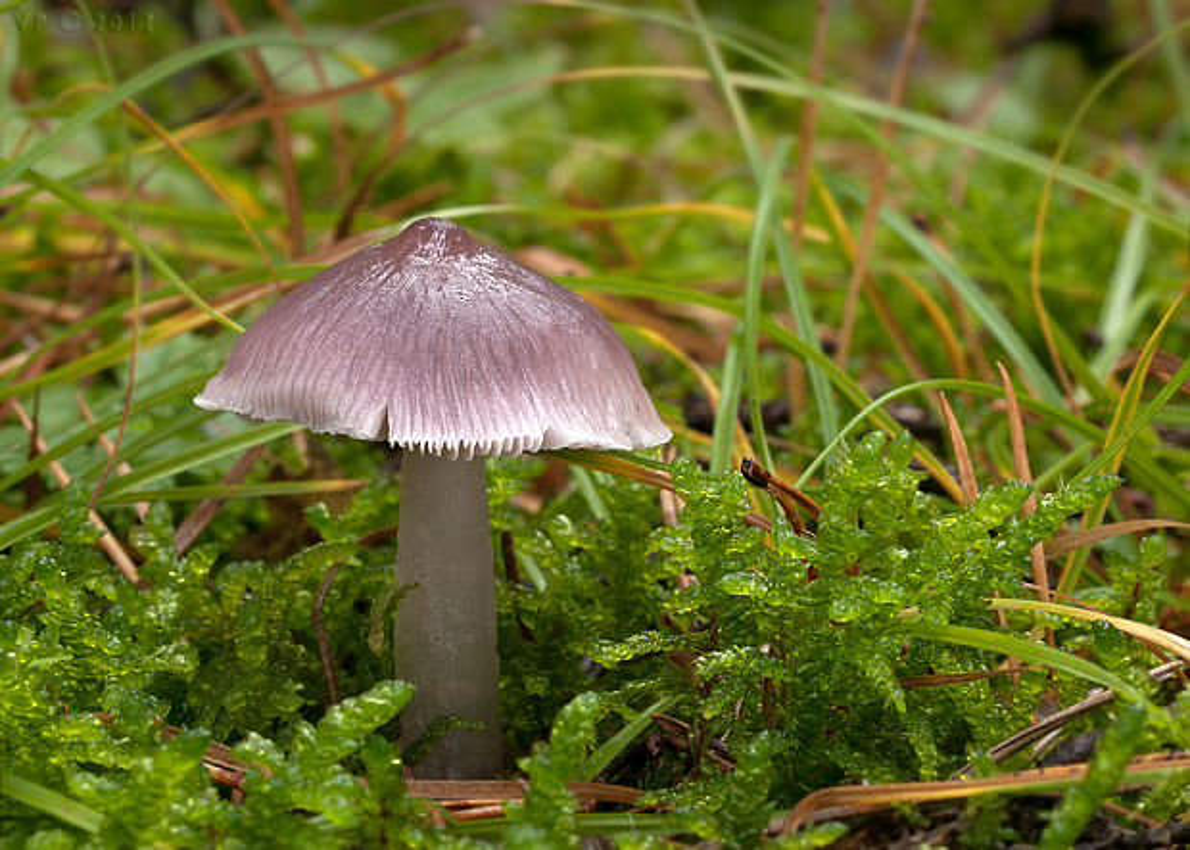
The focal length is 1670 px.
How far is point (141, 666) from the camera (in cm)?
15.4
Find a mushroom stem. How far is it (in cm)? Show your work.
Pixel: (448, 613)
Edges: (432, 455), (459, 778)
Apparent size = √((459 - 432)² + (778 - 455)²) = 324 px
Real size ≈ 3.1 cm
Distance = focal length · real size / apparent size = 1670 · 3.1 / 324 = 16.0 cm
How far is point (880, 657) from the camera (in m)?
0.146
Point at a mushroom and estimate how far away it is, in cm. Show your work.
Pixel: (448, 411)
Edges: (417, 223), (482, 776)
Apparent size = √((482 - 417)² + (776 - 223)²) = 557 px
Real size ≈ 4.9 cm
Distance = focal length · real size / apparent size = 1670 · 4.9 / 557 = 14.7 cm
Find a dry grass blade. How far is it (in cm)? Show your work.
Pixel: (1025, 476)
Edges: (1002, 363), (1052, 645)
Apparent size = √((1052 - 1002)² + (645 - 363)²) = 286 px
Real size ≈ 3.0 cm
Distance = focal length · real size / apparent size = 1670 · 3.0 / 286 = 17.5 cm
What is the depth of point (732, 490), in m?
0.155
